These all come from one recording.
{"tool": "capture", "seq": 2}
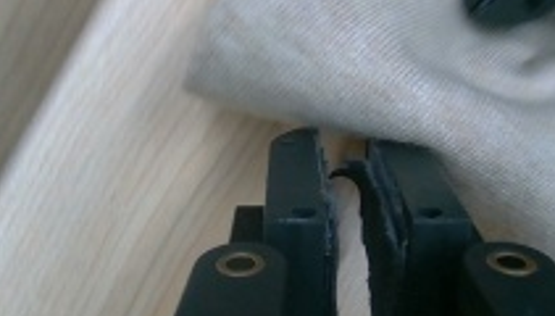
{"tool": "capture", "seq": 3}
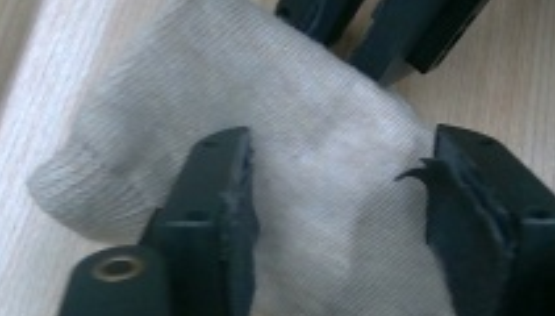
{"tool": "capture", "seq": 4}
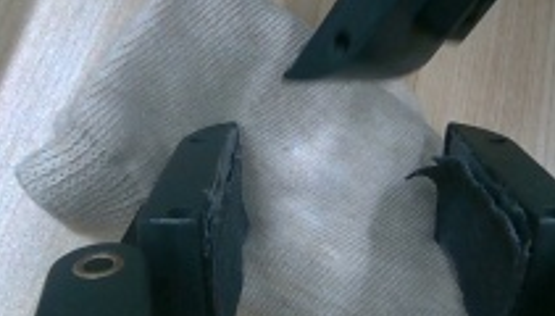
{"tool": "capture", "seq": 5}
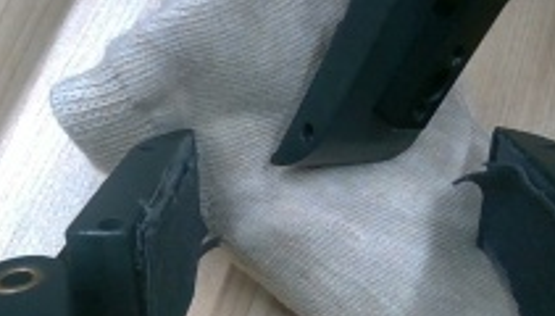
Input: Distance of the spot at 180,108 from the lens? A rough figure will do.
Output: about 10 centimeters
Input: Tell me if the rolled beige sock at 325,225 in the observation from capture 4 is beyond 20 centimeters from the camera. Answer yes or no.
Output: no
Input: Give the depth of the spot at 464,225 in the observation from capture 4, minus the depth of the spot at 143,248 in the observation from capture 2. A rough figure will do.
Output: -3 centimeters
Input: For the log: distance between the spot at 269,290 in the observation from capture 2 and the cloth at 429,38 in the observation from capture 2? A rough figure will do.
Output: about 5 centimeters
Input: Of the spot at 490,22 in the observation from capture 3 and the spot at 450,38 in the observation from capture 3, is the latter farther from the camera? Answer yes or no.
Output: no
